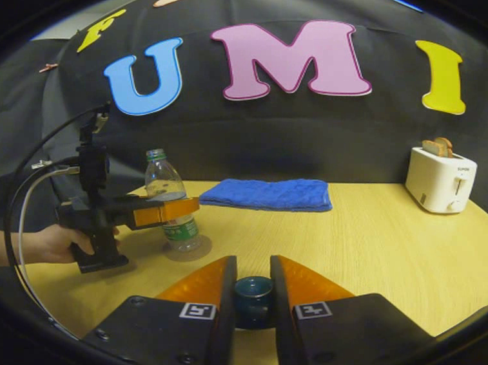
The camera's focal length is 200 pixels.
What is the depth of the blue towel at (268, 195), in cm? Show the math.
True span: about 35.3 cm
Edge pixels: (201, 195), (328, 195)
Apparent span = 328 - 201 = 127 px
Distance = focal length * true span / apparent span = 200 * 35.3 / 127 = 55.6 cm
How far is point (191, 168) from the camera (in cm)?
67.3
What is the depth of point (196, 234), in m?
0.334
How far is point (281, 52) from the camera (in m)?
0.321
